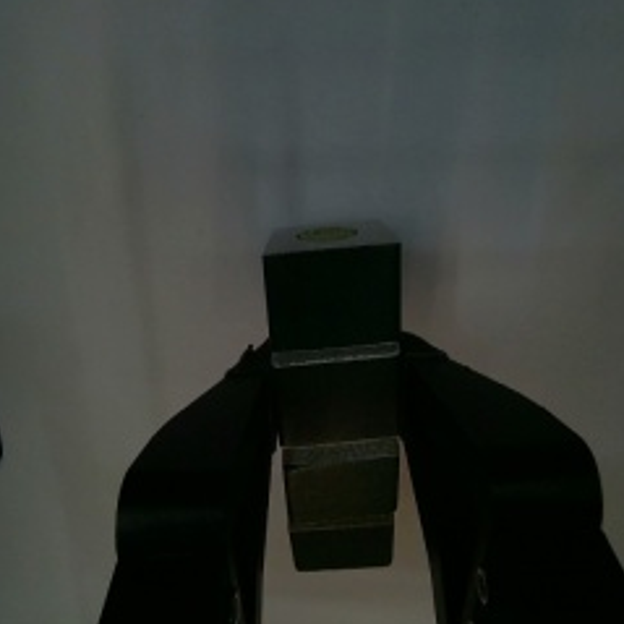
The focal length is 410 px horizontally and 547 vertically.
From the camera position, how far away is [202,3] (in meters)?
0.131

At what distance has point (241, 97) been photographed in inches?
5.35

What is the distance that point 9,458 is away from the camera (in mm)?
181

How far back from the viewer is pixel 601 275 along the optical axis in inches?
5.34

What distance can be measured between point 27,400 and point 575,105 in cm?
22.3

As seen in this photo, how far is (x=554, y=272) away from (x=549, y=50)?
2.08 inches

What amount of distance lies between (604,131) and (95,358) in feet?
0.631

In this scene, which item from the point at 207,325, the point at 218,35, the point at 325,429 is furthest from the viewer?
the point at 207,325

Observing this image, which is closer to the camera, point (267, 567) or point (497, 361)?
point (497, 361)

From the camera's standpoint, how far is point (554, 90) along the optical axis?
0.410ft

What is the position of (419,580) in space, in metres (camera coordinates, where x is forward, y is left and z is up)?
(0.172, -0.045, -0.085)

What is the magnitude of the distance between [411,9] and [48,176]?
13.5 cm

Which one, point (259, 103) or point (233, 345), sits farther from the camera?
point (233, 345)

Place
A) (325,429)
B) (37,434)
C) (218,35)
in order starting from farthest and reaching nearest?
(37,434) → (218,35) → (325,429)

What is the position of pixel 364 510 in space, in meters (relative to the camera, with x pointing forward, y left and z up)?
(0.116, -0.015, -0.042)

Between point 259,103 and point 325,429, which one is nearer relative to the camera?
point 325,429

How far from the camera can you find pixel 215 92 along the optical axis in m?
0.137

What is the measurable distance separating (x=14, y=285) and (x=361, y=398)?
14.5 centimetres

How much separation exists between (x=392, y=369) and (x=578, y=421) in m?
0.091

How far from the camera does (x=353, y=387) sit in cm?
10.4

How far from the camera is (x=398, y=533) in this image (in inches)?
6.57

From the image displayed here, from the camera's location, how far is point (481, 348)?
5.76 inches

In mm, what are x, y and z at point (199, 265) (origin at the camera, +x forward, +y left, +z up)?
(151, 41, 13)
